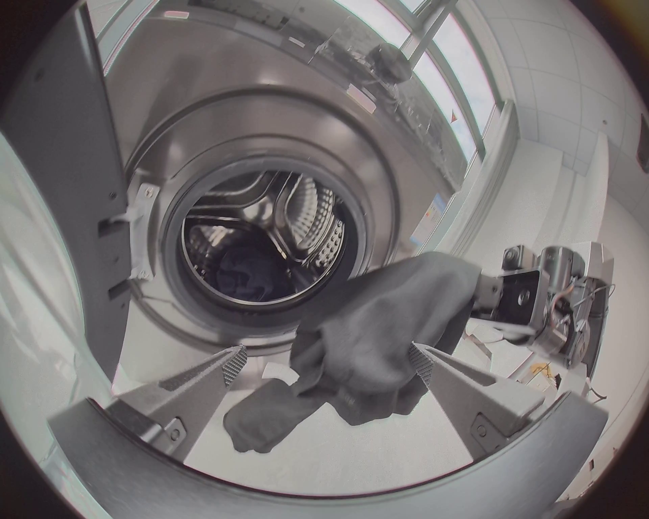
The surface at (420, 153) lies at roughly 23 cm from the camera.
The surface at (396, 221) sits 30 cm from the camera.
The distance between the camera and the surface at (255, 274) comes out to 43 cm.
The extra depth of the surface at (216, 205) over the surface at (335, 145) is 22 cm.
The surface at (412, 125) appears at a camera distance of 20 cm.
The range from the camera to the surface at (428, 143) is 22 cm.
